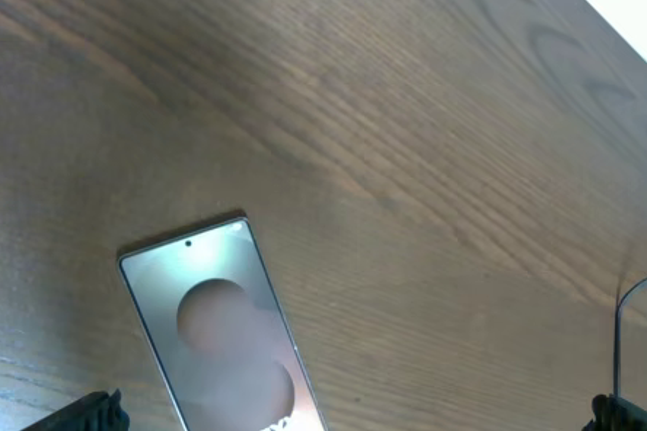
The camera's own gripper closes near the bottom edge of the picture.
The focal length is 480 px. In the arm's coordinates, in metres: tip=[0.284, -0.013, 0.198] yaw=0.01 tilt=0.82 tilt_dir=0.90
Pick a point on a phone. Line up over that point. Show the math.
Phone: pixel (197, 281)
Going straight down, the gripper lands at: (158, 357)
Gap right in the image ≈ 0.017 m
Gap up in the image ≈ 0.044 m
Image right, in the arm's axes = (cos(yaw), sin(yaw)) = (cos(0.01), sin(0.01)) = (1.000, 0.010)
Image up, in the arm's axes = (-sin(yaw), cos(yaw)) = (-0.010, 1.000)
Move = gap right * image right + gap up * image up = 0.017 * (1.000, 0.010) + 0.044 * (-0.010, 1.000) = (0.017, 0.044) m
New position = tip + move = (0.284, -0.013) + (0.017, 0.044) = (0.301, 0.031) m
Length of the move = sqrt(0.017^2 + 0.044^2) = 0.047 m
Lined up to begin with (within 0.02 m)? 0.047 >= 0.02, so no
